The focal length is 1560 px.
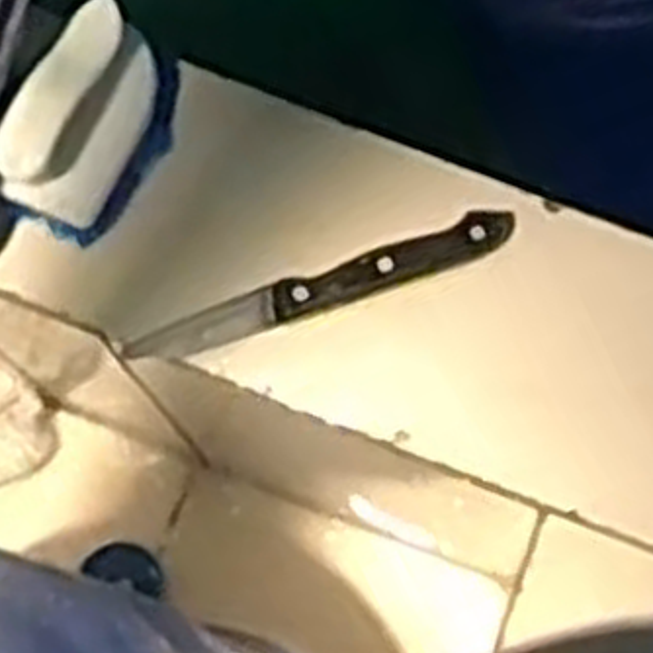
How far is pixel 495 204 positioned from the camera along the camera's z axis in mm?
717

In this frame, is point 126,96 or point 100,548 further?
point 100,548

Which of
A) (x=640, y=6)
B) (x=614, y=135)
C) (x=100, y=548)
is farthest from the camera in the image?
(x=100, y=548)

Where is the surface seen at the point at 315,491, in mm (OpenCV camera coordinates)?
(-6, 112, 1071)

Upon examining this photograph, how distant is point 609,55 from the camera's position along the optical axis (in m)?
0.865

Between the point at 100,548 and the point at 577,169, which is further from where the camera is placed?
the point at 100,548

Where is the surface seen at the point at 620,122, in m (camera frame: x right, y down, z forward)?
(0.169, -0.117, 0.879)

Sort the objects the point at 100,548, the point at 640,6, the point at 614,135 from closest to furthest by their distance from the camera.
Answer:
the point at 640,6, the point at 614,135, the point at 100,548

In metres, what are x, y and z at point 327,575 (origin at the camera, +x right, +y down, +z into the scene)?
(0.002, 0.167, 1.065)

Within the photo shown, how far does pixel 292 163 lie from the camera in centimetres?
72.6

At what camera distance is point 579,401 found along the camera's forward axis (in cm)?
70.0

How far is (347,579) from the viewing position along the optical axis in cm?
106.2

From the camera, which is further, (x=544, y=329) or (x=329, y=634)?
(x=329, y=634)

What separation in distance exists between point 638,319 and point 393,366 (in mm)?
114

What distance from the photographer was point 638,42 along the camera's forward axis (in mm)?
854

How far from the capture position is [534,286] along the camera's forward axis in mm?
710

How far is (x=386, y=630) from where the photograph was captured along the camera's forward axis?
105.5cm

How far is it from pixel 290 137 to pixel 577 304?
0.510 ft

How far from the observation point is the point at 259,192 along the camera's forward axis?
0.720 m

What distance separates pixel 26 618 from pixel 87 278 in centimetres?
15.3

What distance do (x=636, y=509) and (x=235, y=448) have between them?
44.1 centimetres

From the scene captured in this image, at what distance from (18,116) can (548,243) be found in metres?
0.244

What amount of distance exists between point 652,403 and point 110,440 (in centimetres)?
48.9
